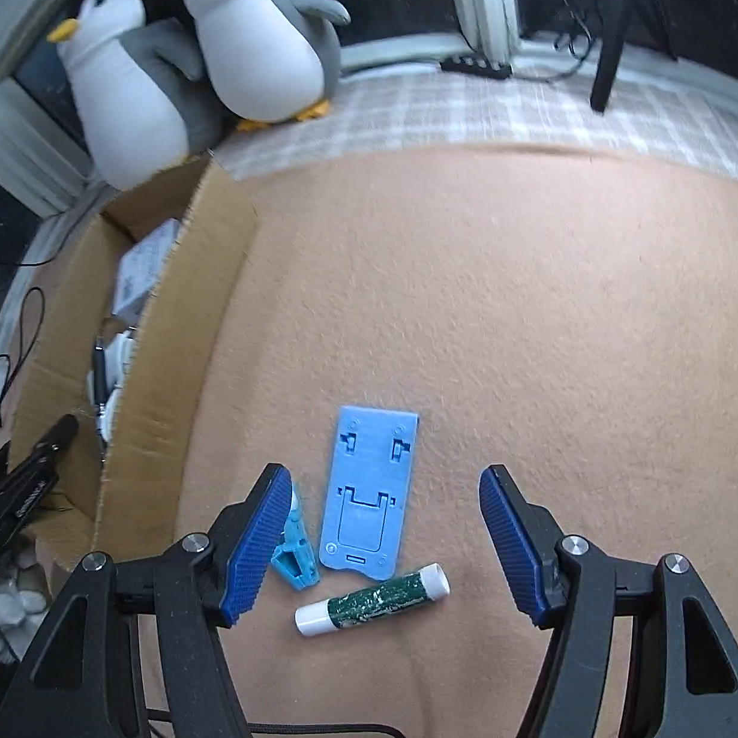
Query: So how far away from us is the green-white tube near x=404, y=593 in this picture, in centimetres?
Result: Approximately 13.3 cm
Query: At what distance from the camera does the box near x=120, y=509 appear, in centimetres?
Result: Approximately 13.9 cm
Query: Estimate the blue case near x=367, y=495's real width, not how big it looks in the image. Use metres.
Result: Approximately 0.037 m
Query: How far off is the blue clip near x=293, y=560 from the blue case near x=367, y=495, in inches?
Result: Approximately 1.9 in
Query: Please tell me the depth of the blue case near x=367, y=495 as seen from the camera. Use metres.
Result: Approximately 0.160 m
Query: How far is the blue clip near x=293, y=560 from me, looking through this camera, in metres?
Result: Approximately 0.158 m
